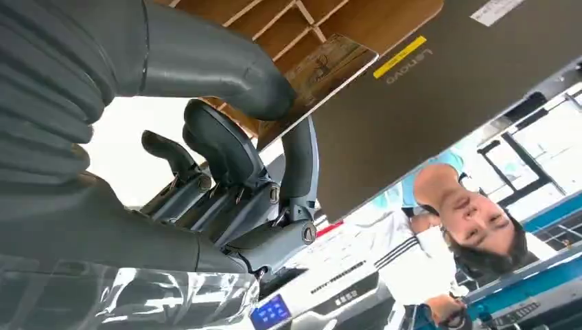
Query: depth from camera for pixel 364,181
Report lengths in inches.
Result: 12.8 inches
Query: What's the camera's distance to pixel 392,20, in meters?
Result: 0.258 meters
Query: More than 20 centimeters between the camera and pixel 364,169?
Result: yes
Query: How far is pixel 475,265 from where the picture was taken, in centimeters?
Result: 75.8 centimeters
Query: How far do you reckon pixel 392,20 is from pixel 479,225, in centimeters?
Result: 67.8 centimeters
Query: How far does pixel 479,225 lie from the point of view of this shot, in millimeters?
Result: 743 millimeters
